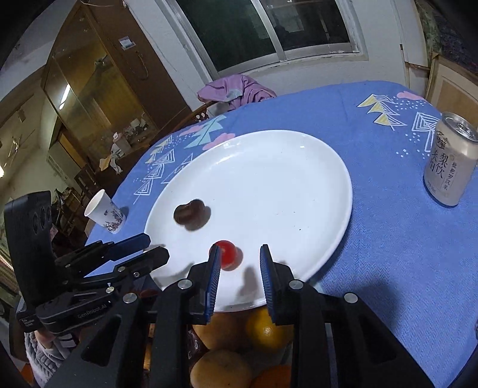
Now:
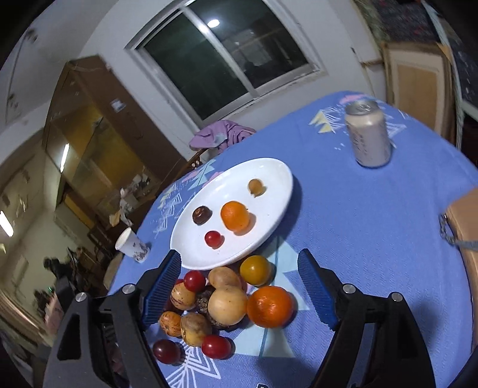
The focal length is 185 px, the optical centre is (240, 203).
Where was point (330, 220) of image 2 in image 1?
[387, 268]
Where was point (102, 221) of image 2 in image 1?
[93, 163]
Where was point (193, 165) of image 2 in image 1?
[198, 117]
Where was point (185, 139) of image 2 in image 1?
[194, 87]
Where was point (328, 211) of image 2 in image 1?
[386, 251]
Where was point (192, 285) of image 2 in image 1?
hidden
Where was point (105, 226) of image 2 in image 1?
[94, 169]
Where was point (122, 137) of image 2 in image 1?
[124, 77]
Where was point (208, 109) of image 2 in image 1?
[227, 60]
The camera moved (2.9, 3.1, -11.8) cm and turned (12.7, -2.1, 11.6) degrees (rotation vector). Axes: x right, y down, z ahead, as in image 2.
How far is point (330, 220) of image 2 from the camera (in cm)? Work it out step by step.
In image 1: (387, 268)
Lens distortion: too large to triangulate
Depth: about 21.7 cm
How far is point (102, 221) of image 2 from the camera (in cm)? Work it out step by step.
In image 1: (93, 163)
Lens distortion: too large to triangulate
Depth: about 169.6 cm
